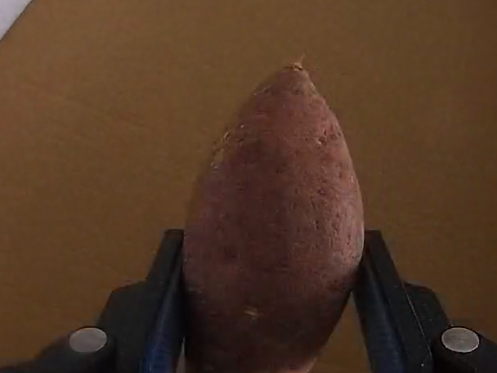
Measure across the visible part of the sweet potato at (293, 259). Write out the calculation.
Physical size ≈ 3.6 cm
Edges: (184, 259), (360, 259)
Size in the image = 360 - 184 = 176 px
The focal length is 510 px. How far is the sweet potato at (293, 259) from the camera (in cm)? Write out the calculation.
Depth = focal length × physical size / size in the image = 510 × 3.6 / 176 = 10.4 cm
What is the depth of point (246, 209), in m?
0.100
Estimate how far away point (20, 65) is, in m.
0.221
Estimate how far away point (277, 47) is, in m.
0.259
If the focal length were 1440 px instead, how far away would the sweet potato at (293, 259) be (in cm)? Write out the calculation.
Depth = focal length × physical size / size in the image = 1440 × 3.6 / 176 = 29.5 cm
